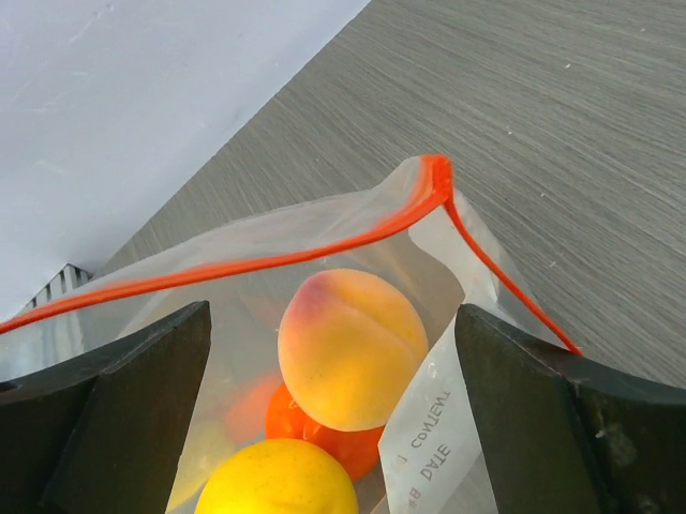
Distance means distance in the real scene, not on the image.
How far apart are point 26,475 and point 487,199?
321mm

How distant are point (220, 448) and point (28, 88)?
1.406 feet

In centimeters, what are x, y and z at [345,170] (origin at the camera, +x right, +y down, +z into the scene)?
(0.8, -8.9, 41.3)

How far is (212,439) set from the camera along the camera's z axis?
355 mm

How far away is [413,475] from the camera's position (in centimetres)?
14.8

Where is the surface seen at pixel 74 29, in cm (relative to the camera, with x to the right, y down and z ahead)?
(-27.5, -24.4, 43.7)

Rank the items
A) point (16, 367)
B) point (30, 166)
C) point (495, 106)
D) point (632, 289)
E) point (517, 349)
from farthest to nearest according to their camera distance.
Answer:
point (16, 367) > point (30, 166) > point (495, 106) > point (632, 289) > point (517, 349)

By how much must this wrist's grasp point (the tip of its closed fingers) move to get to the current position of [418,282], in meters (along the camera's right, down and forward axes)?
(0.065, -0.002, 0.177)

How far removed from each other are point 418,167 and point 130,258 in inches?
15.08

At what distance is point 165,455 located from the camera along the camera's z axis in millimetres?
112

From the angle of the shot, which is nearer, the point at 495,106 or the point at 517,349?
the point at 517,349

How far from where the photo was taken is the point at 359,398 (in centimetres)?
19.6

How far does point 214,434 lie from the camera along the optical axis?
0.356 metres

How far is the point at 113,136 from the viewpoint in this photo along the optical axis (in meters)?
0.524

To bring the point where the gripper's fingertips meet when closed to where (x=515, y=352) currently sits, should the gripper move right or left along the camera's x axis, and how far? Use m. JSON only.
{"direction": "right", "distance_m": 0.044}

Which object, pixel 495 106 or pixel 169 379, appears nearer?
pixel 169 379

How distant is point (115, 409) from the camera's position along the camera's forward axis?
86 millimetres

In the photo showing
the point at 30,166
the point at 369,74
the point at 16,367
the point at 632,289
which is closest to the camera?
the point at 632,289

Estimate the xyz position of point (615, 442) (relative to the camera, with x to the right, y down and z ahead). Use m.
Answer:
(0.043, 0.028, 0.064)

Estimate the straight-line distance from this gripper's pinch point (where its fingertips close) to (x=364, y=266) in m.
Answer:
0.209

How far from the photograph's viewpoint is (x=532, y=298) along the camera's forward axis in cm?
28.1

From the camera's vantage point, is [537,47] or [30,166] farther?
[30,166]

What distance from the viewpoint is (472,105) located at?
1.218 ft

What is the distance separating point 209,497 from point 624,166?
0.328 meters

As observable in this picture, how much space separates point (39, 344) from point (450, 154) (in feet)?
1.850

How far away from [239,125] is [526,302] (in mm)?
467

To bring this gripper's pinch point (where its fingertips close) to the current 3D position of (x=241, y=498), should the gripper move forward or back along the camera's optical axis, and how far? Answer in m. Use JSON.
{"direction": "forward", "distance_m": 0.047}
